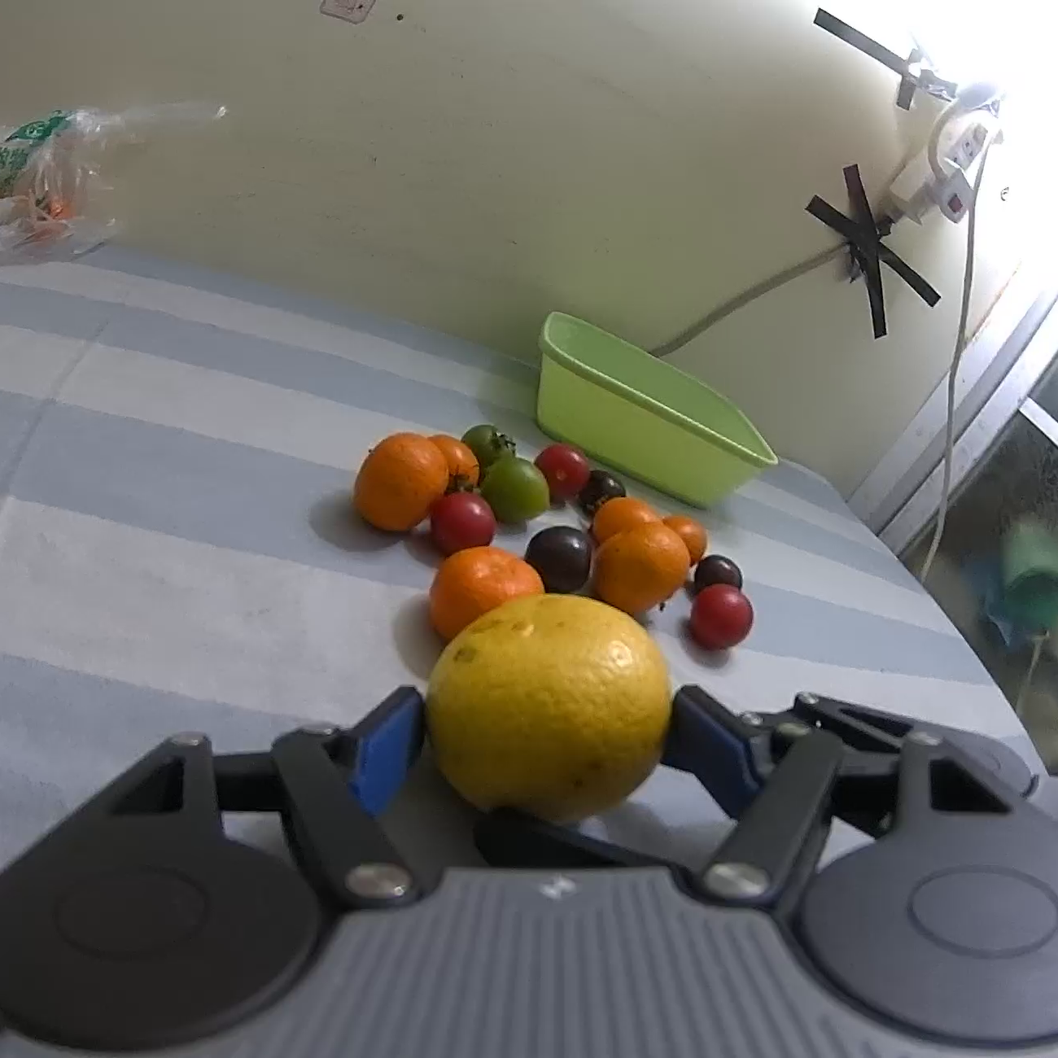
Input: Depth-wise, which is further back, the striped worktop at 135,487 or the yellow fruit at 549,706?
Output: the striped worktop
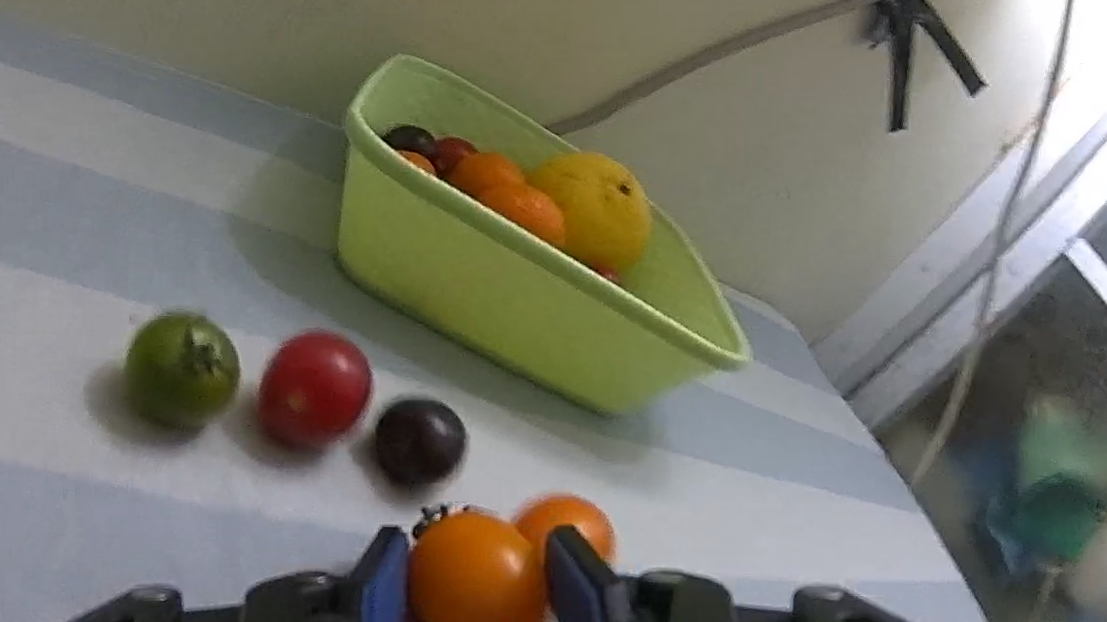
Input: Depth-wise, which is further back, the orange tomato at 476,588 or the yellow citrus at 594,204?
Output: the yellow citrus
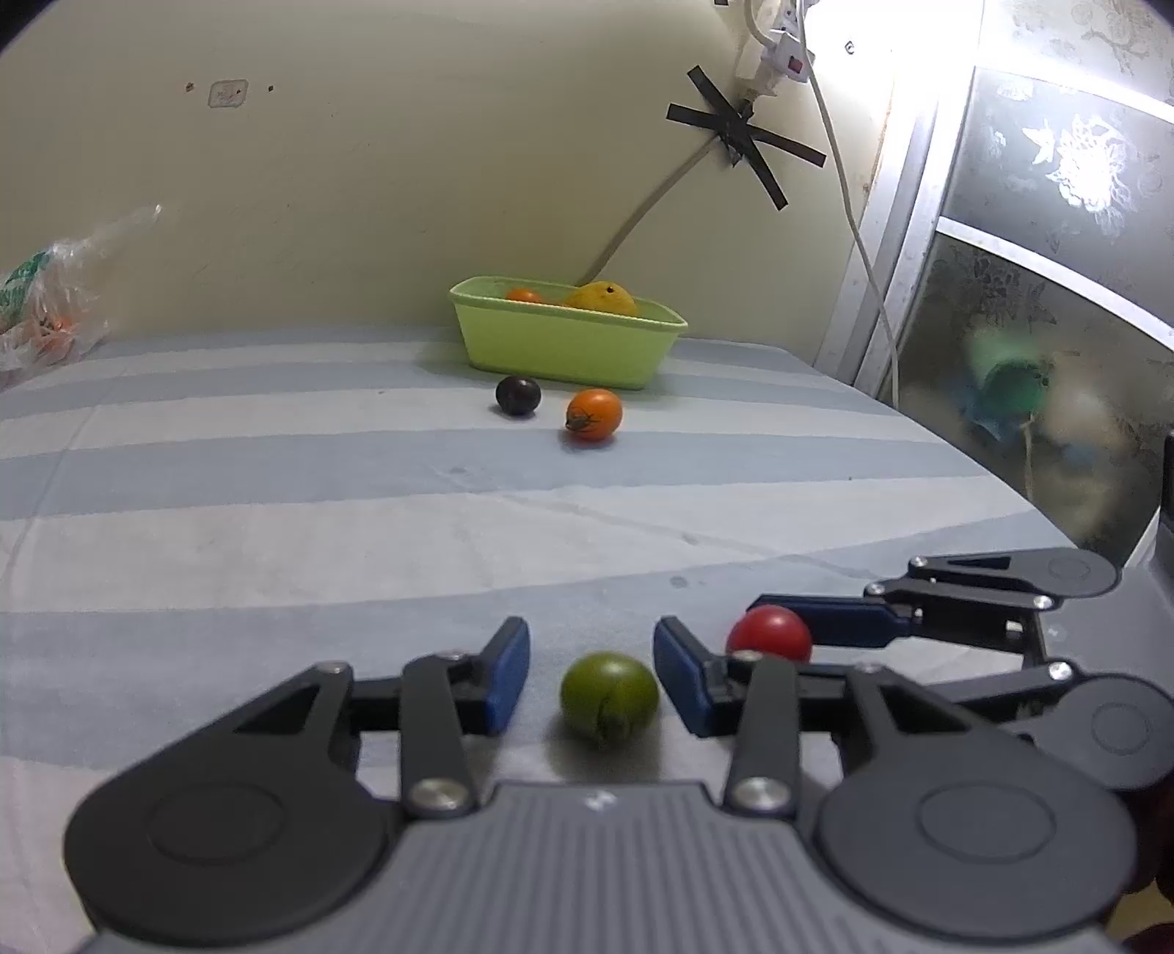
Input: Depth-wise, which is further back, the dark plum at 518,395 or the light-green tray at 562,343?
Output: the light-green tray
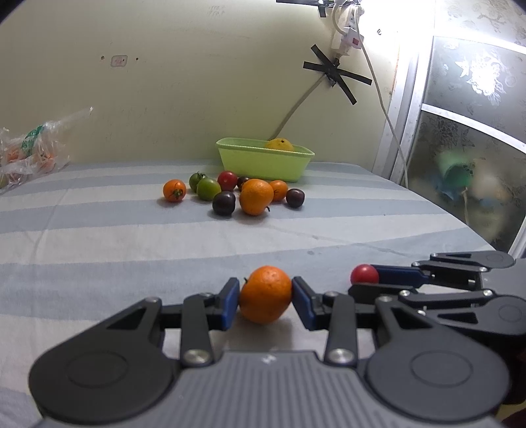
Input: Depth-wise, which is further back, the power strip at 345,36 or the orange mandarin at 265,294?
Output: the power strip
